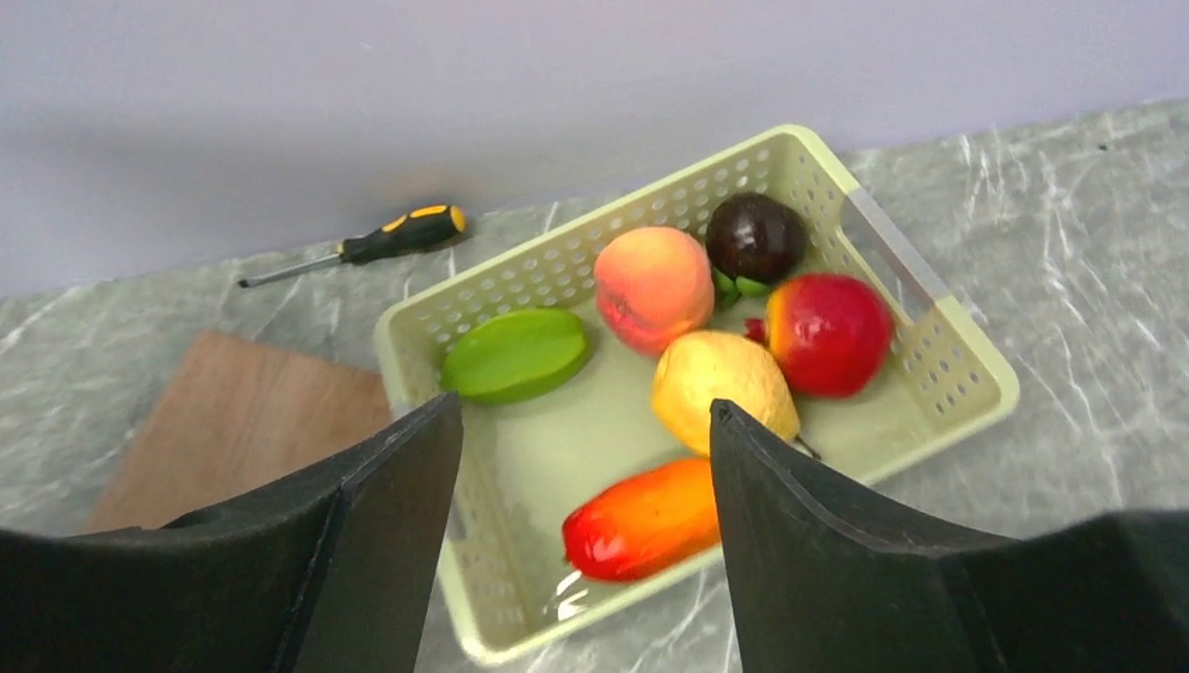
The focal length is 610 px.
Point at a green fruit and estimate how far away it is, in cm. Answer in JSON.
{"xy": [516, 355], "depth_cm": 38.6}
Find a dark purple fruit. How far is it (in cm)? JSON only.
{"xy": [755, 233], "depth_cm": 37.6}
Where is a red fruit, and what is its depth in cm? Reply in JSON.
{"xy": [829, 332], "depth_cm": 33.4}
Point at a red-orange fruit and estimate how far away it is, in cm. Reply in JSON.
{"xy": [647, 520], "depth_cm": 31.8}
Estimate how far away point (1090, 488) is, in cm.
33.9
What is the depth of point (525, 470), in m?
0.396
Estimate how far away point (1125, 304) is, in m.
0.378
